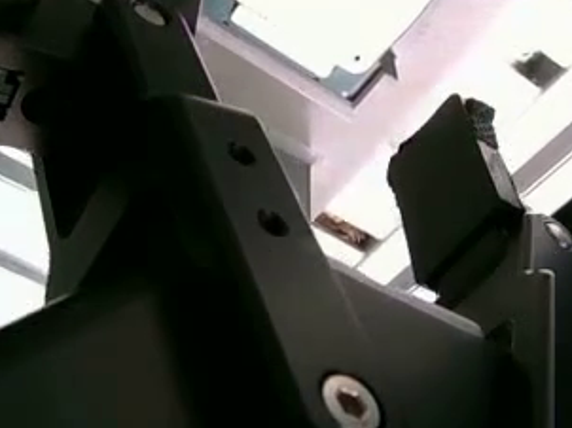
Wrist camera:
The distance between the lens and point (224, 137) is 9.2 cm.
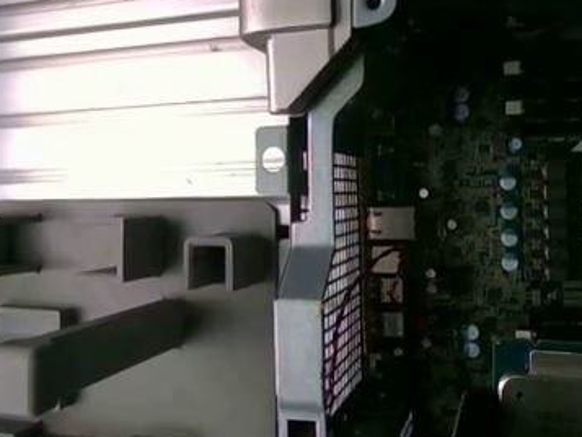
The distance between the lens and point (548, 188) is 28.2 cm.
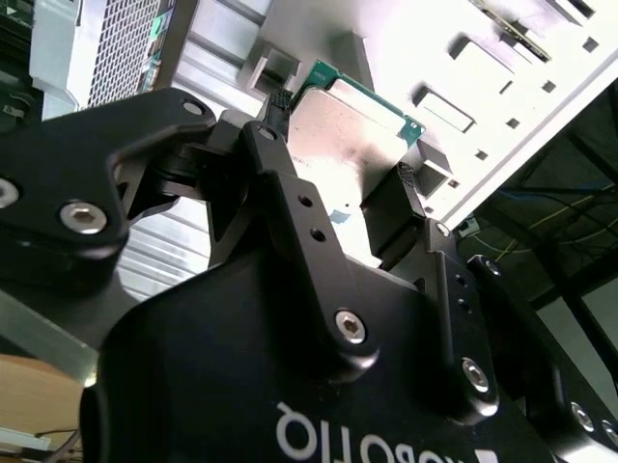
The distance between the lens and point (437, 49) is 31.3 cm.
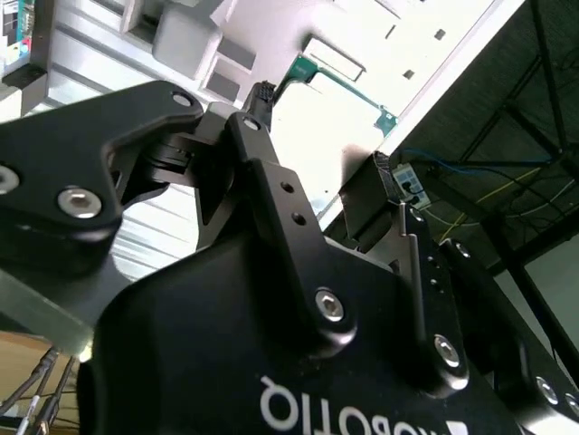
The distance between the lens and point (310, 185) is 15.7 cm.
